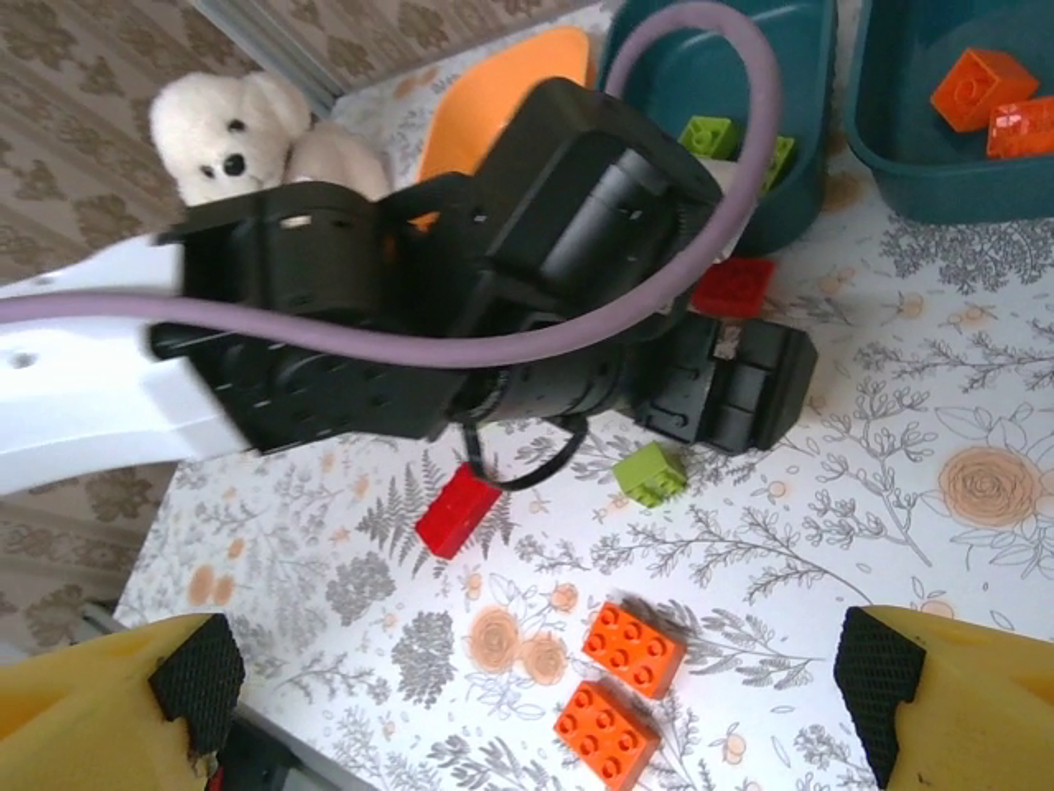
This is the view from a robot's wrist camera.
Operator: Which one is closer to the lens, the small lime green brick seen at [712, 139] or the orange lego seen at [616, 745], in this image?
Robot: That would be the orange lego.
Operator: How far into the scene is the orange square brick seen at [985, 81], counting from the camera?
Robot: Looks like 35.3 cm.
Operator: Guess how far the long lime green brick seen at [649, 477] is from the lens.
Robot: Looks like 36.7 cm.
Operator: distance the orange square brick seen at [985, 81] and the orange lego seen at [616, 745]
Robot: It comes to 41.1 cm.
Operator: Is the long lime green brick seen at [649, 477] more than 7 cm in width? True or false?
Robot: false
